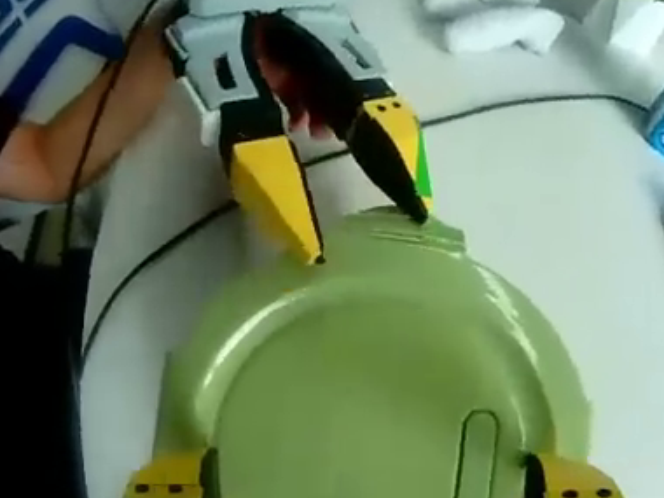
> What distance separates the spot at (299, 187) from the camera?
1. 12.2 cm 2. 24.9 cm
1
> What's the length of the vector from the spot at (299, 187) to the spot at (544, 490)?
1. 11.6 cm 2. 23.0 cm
1
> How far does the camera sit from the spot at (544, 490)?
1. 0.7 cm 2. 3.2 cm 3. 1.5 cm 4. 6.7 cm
4
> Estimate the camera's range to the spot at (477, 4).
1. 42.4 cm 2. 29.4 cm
2
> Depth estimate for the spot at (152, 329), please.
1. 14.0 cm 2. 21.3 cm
2
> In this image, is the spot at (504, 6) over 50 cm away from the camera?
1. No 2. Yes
1
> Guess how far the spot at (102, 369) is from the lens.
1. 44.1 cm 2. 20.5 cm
2
